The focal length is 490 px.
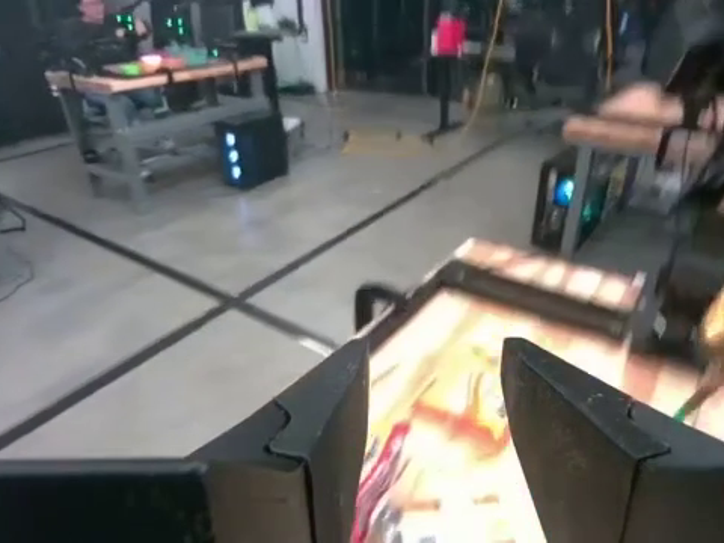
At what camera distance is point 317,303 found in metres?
2.44

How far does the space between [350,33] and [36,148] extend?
11.593 ft

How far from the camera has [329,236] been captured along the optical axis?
3095 mm

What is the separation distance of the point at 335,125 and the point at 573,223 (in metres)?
3.72

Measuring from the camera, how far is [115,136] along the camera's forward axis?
3.36 m

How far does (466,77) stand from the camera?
5.02 m

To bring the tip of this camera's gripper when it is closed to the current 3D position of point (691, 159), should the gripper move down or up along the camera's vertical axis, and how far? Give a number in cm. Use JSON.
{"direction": "up", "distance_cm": 41.4}

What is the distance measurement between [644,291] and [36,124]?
218.86 inches

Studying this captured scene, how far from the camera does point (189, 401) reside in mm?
1896

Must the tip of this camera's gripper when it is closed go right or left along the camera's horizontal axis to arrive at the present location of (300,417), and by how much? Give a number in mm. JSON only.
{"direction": "left", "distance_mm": 27}

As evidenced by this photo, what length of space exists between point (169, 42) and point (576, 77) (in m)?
3.39

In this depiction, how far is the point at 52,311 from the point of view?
2.52 metres

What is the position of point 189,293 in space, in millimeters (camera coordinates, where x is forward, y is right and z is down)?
(2604, -892, 115)

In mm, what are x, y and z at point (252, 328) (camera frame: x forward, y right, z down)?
(2295, -500, 262)

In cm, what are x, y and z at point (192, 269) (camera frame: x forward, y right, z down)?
(281.6, -94.7, -1.1)

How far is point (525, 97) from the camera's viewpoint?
4.63 m

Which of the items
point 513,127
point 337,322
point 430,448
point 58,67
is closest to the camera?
point 430,448

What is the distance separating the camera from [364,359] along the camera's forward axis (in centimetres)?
9.5

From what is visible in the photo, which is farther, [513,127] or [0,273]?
[513,127]

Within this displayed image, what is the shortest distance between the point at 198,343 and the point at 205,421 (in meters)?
0.50

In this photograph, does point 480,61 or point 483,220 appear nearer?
point 483,220

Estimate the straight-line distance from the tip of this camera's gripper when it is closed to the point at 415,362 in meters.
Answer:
0.59

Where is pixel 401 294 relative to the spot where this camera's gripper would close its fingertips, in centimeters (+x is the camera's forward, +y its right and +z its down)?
(67.5, 4.7, 1.8)

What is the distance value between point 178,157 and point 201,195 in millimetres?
366

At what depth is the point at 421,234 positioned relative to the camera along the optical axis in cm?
303.7

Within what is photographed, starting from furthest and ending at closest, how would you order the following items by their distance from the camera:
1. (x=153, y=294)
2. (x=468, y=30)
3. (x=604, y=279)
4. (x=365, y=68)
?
(x=365, y=68), (x=468, y=30), (x=153, y=294), (x=604, y=279)

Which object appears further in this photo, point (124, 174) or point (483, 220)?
point (124, 174)
